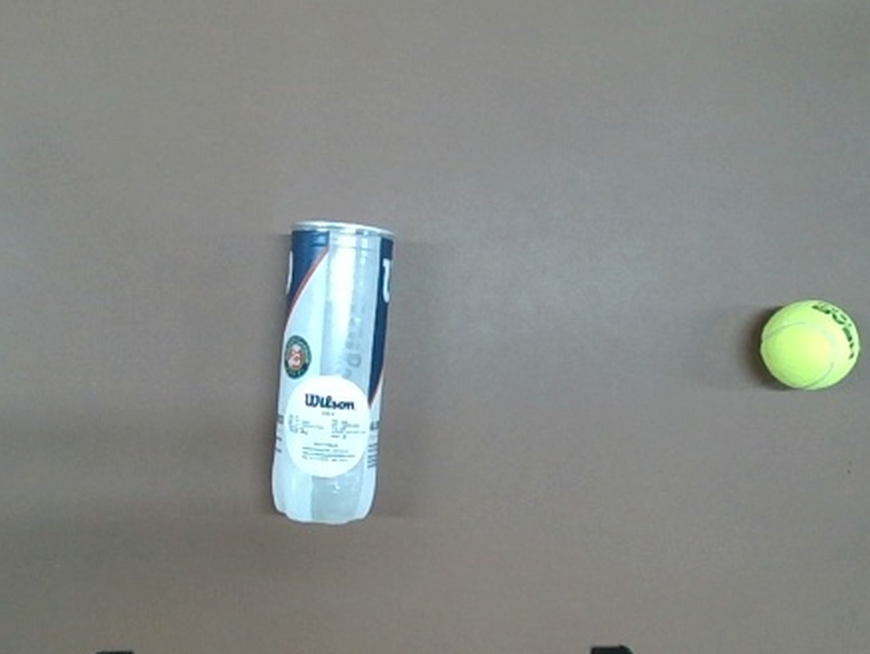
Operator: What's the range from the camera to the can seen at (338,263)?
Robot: 523mm
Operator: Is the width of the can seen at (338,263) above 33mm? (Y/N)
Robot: Y
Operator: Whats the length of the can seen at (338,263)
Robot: 207mm
